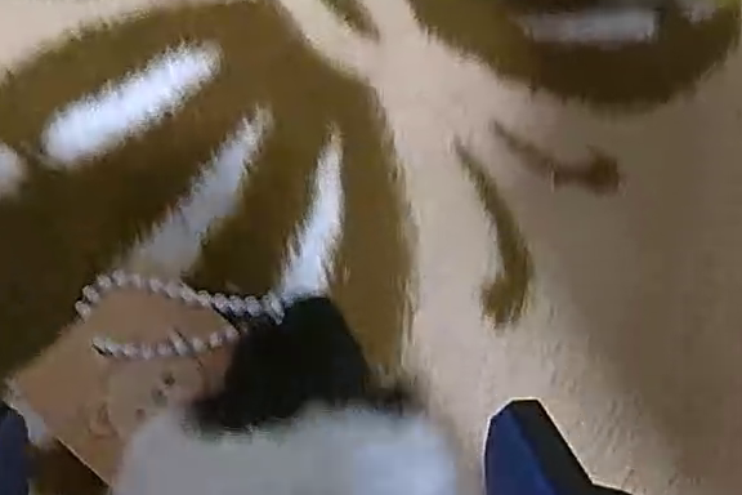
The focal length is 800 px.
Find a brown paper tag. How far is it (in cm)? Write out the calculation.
Pixel: (88, 397)
Opposite edges: (54, 437), (196, 306)
Apparent size = √((196 − 54)² + (437 − 306)²) = 193 px
True size ≈ 3.9 cm
Depth = focal length × true size / apparent size = 800 × 3.9 / 193 = 16.2 cm
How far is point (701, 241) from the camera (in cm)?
17.6
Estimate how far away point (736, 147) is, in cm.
18.7
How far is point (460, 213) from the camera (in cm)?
17.4
